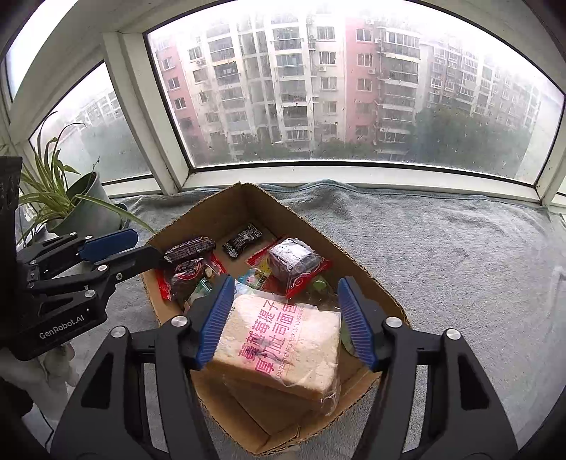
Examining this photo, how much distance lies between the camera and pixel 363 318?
0.262 ft

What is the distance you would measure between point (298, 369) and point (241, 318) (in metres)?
0.062

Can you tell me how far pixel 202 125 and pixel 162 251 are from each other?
21.4 centimetres

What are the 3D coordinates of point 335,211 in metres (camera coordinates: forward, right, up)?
(0.307, 0.074, 0.018)

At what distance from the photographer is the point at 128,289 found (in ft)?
0.834

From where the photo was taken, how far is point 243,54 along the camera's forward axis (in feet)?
0.753

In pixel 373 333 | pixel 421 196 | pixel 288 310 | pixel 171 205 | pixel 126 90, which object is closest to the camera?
pixel 373 333

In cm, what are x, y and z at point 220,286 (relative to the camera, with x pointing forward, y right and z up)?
(10.2, -3.2, -3.1)

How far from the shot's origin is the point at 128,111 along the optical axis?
0.759 feet

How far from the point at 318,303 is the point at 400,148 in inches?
10.88

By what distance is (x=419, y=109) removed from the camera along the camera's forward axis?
25.2 cm

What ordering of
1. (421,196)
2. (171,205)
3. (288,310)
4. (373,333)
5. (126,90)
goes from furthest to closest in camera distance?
(171,205)
(421,196)
(126,90)
(288,310)
(373,333)

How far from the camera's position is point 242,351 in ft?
0.467

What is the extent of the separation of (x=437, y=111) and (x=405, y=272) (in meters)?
0.253

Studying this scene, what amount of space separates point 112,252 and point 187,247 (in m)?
0.103

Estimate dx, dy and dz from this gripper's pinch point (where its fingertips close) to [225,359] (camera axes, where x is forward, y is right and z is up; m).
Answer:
(0.007, -0.045, -0.065)

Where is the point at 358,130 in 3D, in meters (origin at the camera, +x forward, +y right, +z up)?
(0.302, 0.114, 0.143)

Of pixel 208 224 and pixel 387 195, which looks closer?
pixel 208 224

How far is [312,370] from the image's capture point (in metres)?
0.130

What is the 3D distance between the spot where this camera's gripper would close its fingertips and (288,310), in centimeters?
5.9

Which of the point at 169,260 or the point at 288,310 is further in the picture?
the point at 169,260

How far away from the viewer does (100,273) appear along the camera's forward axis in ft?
0.314

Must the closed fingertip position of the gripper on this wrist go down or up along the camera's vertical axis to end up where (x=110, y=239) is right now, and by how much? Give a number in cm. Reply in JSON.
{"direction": "up", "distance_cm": 2.4}

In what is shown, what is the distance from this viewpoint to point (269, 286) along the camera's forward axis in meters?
0.224

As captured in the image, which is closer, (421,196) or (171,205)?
(421,196)

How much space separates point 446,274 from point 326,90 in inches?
11.69

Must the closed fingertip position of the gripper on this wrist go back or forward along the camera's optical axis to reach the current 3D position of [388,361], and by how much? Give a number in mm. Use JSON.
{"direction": "back", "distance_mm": 71}
